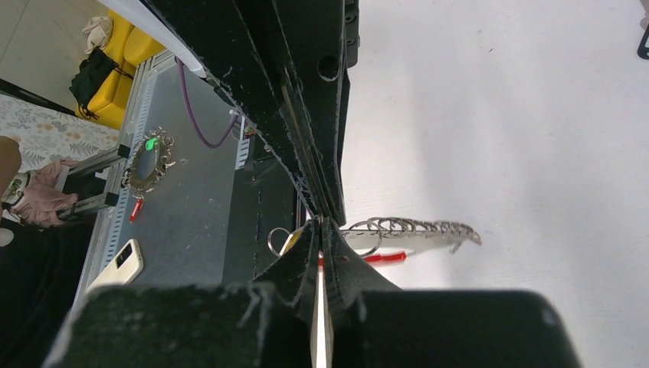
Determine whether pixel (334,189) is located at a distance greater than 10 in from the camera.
no
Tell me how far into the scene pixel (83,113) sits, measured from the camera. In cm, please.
221.2 cm
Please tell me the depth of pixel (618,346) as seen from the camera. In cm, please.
26.6 cm
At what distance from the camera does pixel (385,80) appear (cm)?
48.0 cm
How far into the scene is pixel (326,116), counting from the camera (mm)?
130 mm
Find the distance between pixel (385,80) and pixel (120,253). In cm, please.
61.5 cm
